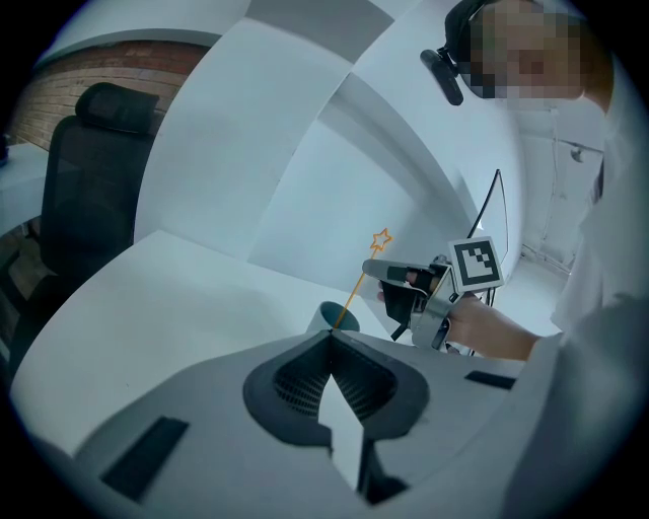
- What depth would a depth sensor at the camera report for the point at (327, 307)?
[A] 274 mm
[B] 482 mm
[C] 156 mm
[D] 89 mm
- [A]
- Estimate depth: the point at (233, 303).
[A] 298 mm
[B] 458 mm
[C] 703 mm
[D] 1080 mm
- [A]
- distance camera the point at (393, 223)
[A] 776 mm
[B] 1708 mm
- [A]
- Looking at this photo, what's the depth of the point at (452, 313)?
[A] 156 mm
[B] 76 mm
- [A]
